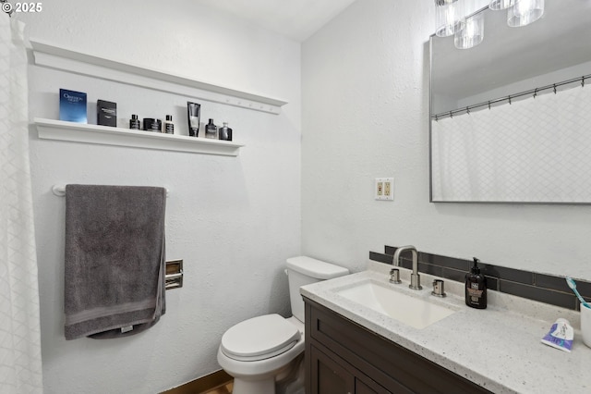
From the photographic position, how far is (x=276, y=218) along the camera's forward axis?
200cm

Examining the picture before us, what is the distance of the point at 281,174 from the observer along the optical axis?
6.64 feet

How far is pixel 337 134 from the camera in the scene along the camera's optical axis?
178cm

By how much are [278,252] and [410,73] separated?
1.42m

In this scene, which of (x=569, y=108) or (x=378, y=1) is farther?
(x=378, y=1)

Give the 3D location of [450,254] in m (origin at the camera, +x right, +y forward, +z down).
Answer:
(0.70, 1.20, 0.26)

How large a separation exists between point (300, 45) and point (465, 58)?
1.33m

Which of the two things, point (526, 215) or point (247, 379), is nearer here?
point (526, 215)

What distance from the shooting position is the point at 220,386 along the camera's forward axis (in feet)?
5.70

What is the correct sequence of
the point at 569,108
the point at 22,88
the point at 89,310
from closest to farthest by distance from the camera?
the point at 569,108 < the point at 22,88 < the point at 89,310

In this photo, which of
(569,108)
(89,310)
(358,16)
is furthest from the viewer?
(358,16)

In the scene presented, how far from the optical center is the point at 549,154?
92cm

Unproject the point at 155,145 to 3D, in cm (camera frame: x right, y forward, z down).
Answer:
(-81, 154, -30)

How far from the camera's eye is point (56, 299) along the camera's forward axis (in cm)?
132

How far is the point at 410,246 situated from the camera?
1196mm

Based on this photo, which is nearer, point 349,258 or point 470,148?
point 470,148

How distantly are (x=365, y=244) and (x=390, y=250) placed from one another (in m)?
0.17

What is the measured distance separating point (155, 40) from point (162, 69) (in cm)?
24

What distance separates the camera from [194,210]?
1.68 metres

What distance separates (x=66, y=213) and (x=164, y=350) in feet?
3.10

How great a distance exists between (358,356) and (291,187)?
130 centimetres

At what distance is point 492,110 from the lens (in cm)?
106

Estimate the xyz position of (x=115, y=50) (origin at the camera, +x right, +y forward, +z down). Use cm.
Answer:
(-98, 145, -80)
